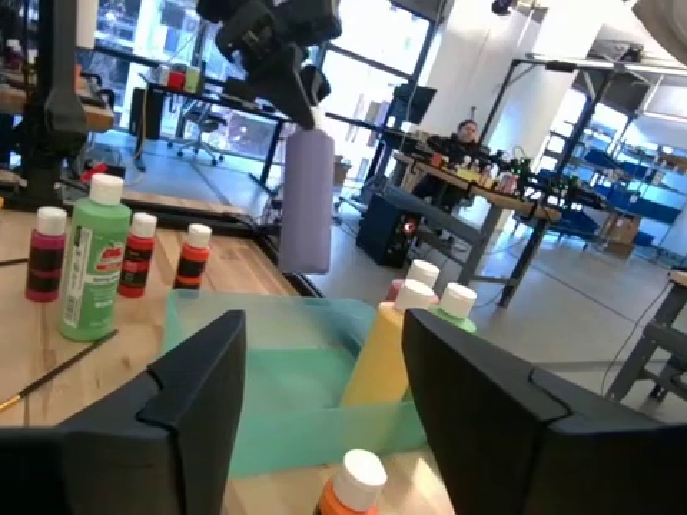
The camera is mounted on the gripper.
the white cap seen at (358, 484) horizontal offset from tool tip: Right by 2.7 centimeters
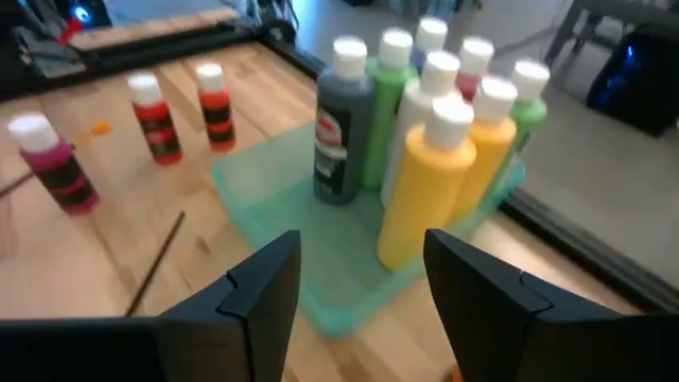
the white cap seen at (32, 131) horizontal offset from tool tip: Left by 25.9 centimeters
